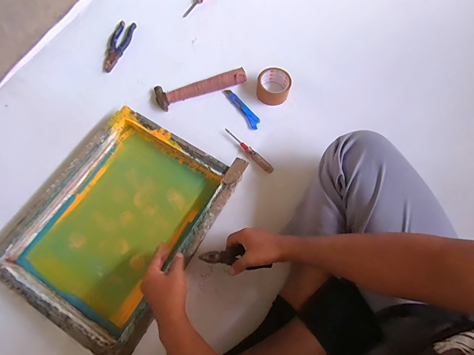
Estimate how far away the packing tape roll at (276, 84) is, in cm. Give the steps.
Edges: (273, 66), (273, 106)
Real size across the line of sight ~ 11.2 cm
Size in pixels = 106 - 66 = 40 px
Focal length ~ 260 px
Depth = focal length * real size / size in pixels = 260 * 11.2 / 40 = 72.8 cm
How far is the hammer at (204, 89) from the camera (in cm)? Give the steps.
Edges: (155, 99), (247, 78)
Real size across the line of sight ~ 27.1 cm
Size in pixels = sqrt((247 - 155)**2 + (99 - 78)**2) = 94 px
Depth = focal length * real size / size in pixels = 260 * 27.1 / 94 = 75.0 cm
